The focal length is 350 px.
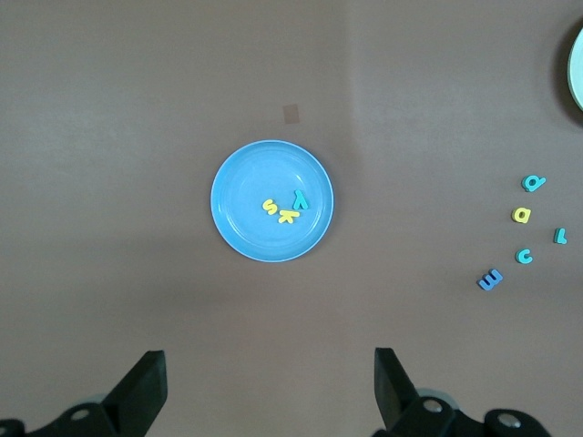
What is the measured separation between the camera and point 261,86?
567 millimetres

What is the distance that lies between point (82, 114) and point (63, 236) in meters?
0.21

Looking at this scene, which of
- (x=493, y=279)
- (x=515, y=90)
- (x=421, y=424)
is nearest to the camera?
(x=421, y=424)

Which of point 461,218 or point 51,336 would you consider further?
point 51,336

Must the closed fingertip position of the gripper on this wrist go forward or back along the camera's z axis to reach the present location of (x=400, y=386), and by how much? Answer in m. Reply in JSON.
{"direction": "back", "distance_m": 0.047}

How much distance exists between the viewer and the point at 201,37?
0.56 metres

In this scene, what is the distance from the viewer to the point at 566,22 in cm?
54.7

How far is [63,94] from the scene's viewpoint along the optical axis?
1.878 feet

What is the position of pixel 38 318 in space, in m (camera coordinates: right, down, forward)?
(-0.460, 0.172, 0.629)

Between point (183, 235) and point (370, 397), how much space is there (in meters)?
0.45

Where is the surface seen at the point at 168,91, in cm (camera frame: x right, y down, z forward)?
(-20.3, -21.3, 57.0)

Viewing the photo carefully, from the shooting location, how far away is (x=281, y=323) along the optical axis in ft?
2.05

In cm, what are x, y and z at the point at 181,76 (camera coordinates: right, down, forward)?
(-18.2, -23.6, 56.6)

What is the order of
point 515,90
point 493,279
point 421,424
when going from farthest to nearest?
point 493,279
point 515,90
point 421,424

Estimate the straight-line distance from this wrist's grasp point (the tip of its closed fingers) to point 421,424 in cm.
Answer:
8.2

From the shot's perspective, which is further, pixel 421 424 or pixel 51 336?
pixel 51 336

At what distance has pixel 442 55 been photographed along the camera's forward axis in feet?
1.83

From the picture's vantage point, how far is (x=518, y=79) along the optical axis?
560 mm

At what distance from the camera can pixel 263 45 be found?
558 millimetres

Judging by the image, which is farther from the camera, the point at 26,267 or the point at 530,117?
the point at 26,267

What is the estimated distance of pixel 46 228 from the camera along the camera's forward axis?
60.5 centimetres

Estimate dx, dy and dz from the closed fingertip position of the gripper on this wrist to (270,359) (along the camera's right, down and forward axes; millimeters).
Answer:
(-33, 184, 471)

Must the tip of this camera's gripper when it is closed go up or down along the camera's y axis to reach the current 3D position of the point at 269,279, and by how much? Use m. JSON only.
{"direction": "down", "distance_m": 0.038}

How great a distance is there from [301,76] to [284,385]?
53.9 cm

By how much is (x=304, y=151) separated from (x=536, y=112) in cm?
38.3

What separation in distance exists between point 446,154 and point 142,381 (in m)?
0.57

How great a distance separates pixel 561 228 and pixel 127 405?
0.69 m
